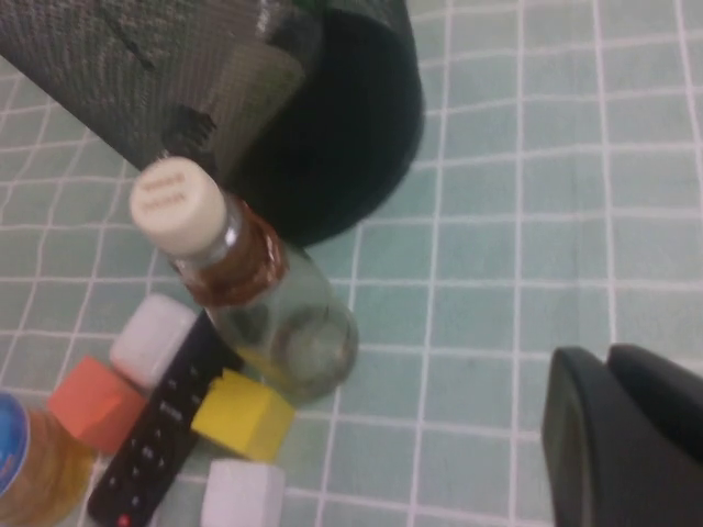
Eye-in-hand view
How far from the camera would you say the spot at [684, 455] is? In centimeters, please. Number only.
8.3
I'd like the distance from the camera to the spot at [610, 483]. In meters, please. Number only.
0.073
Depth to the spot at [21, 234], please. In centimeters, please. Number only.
60.6
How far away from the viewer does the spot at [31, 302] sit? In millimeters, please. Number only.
552
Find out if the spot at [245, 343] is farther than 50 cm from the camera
no
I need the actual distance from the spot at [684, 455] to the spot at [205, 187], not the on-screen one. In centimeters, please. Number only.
20.7
